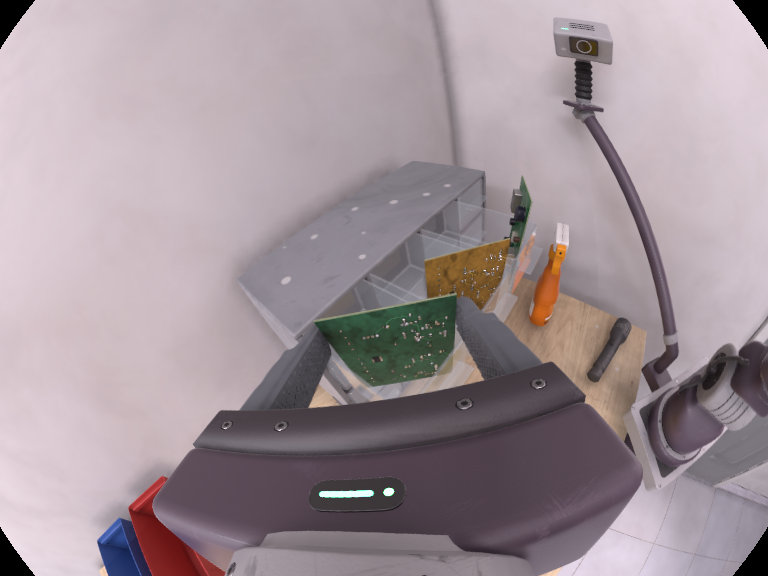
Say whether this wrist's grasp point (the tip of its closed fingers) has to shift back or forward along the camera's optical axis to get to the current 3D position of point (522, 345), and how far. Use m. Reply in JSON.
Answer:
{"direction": "back", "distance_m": 0.084}

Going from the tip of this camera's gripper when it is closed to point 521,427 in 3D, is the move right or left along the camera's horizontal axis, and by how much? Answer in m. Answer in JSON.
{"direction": "right", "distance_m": 0.025}

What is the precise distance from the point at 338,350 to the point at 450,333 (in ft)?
0.275

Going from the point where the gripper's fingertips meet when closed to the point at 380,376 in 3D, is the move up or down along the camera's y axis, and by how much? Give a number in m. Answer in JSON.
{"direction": "down", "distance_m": 0.055}

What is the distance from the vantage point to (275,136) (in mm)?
331

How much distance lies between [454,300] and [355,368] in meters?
0.110

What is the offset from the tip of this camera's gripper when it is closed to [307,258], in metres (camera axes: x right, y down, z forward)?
(-0.099, -0.064, 0.143)

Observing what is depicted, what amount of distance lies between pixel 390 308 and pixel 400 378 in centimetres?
11.8

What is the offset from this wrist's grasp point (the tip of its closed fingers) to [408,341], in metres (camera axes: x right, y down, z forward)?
(0.014, 0.012, 0.013)

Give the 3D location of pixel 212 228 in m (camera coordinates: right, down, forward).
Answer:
(-0.235, -0.082, 0.317)

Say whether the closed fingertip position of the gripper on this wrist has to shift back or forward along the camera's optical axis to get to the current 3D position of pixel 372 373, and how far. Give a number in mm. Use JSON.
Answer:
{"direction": "forward", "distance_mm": 53}

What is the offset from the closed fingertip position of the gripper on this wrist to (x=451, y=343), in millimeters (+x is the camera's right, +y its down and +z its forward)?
(49, 16, 23)

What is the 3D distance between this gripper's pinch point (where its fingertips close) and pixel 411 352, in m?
0.040

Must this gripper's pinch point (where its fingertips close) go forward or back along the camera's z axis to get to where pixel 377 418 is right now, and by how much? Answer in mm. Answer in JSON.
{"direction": "back", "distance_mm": 119}

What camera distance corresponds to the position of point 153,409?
0.306m

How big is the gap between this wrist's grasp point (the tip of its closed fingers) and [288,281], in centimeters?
16.8

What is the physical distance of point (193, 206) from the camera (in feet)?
0.934

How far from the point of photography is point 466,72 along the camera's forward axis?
497mm

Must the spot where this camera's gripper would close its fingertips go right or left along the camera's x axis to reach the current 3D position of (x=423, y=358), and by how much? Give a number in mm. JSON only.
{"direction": "right", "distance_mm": 29}

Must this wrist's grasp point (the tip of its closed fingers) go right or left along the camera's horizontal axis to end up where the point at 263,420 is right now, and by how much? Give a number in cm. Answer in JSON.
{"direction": "left", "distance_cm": 4.1}
